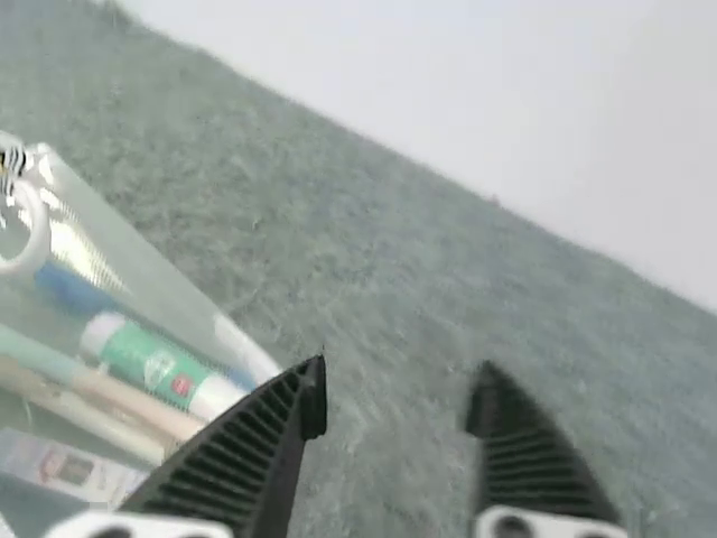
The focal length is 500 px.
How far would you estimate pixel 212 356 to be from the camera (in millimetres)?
252

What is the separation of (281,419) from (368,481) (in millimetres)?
143

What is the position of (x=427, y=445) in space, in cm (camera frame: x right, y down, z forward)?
(2.9, 8.8, 25.3)

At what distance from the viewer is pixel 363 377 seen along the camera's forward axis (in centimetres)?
27.0

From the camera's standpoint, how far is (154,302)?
0.27 meters

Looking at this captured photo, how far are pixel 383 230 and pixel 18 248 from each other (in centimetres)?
22.3

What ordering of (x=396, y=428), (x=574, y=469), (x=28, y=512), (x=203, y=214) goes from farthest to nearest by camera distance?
(x=203, y=214), (x=396, y=428), (x=28, y=512), (x=574, y=469)

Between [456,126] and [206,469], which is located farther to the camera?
[456,126]

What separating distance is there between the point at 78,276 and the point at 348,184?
0.20 m

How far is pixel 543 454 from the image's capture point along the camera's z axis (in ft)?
0.30

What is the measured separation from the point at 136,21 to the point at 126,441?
39.8cm

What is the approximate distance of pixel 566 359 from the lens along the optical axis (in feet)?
1.07

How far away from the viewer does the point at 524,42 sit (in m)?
0.36

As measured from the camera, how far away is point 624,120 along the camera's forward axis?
14.08 inches

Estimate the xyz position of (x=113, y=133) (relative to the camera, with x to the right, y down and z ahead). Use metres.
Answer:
(-0.179, -0.095, 0.355)

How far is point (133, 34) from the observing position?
447 mm

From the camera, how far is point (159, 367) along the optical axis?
239mm

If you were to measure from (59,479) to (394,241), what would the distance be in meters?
0.24

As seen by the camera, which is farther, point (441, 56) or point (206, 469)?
point (441, 56)

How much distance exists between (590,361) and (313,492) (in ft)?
0.67

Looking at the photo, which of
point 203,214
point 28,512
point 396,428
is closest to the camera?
point 28,512

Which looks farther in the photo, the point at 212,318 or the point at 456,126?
the point at 456,126

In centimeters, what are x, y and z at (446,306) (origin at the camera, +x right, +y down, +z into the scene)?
(5.1, 2.5, 33.5)
